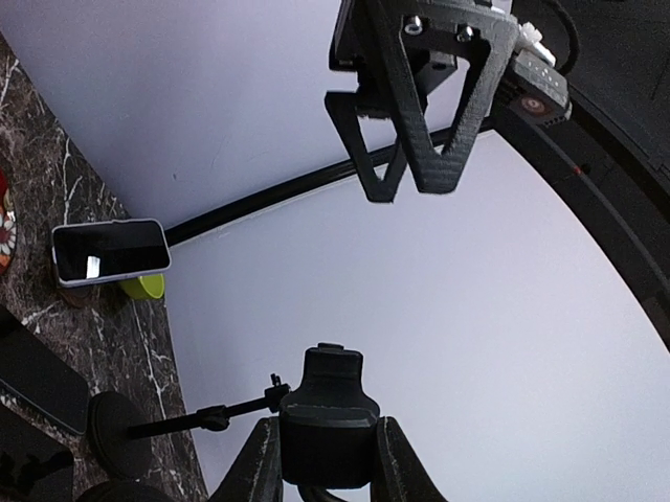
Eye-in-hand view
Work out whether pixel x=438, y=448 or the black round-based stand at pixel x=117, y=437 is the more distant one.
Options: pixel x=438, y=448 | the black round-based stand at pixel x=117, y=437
pixel x=438, y=448
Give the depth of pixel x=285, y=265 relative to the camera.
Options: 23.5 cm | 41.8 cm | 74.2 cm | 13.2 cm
74.2 cm
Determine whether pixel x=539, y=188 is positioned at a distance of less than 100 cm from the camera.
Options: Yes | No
Yes
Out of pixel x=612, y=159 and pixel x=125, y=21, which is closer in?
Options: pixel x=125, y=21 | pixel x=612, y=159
pixel x=125, y=21
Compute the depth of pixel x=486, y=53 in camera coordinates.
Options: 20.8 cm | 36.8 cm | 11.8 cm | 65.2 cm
11.8 cm
